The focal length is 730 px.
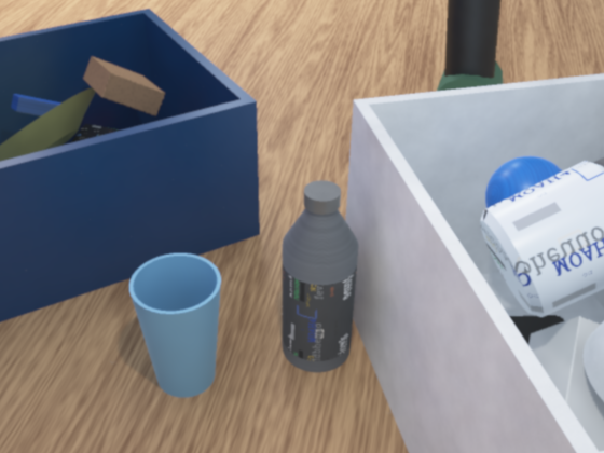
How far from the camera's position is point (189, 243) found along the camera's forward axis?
2.604ft

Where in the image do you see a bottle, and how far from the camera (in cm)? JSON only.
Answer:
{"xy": [318, 283], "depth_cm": 61.1}

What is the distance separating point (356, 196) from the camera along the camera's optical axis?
66.6 centimetres

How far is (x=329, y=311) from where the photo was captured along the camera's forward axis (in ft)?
2.07

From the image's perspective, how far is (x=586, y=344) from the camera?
50.7 centimetres

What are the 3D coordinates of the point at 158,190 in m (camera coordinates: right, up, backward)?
(-0.146, 0.037, -0.735)

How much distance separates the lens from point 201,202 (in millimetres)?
772

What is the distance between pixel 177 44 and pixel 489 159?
39.1 centimetres

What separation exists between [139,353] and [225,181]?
0.663 ft

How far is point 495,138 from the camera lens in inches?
26.95

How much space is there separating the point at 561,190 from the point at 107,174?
1.338 ft

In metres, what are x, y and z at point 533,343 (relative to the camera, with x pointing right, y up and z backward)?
(0.178, -0.090, -0.574)

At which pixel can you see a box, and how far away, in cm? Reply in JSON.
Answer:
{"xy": [123, 86], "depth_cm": 76.2}

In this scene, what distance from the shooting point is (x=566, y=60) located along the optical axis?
123.2 centimetres

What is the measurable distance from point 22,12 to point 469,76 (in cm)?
93.7

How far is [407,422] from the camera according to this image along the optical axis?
1.978ft
